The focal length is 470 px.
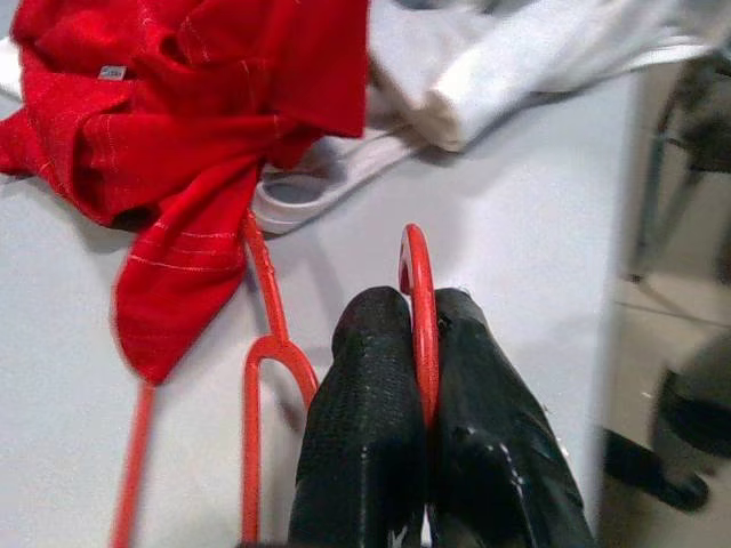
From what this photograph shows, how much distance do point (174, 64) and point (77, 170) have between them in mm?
67

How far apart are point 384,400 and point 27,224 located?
0.863 ft

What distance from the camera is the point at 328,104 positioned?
17.2 centimetres

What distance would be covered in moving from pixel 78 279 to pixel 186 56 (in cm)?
11.3

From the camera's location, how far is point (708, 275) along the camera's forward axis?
86.9 cm

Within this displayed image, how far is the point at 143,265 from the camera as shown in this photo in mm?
171

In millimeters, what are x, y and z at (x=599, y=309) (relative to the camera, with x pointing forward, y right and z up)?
(164, 82, -12)

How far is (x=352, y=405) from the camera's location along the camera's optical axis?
62 millimetres

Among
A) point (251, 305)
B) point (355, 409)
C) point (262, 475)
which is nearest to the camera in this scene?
point (355, 409)

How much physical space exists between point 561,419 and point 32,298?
22.9cm

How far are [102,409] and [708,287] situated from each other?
101.1 centimetres

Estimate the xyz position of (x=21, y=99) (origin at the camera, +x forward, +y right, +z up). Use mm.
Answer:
(317, -240, 123)

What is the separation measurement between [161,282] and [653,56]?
0.246m

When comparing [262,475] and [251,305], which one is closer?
[262,475]

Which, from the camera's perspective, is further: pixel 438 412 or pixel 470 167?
pixel 470 167

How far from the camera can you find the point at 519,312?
0.550 ft

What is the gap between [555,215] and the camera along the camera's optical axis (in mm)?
189

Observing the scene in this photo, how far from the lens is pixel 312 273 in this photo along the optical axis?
191 mm

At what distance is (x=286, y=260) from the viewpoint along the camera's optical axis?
0.197 metres

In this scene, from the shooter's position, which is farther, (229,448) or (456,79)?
(456,79)

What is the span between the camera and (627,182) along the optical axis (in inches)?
7.60

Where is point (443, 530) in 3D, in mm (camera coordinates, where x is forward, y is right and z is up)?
(64, 10, -35)

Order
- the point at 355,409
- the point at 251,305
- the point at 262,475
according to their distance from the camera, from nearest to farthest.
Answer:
the point at 355,409
the point at 262,475
the point at 251,305
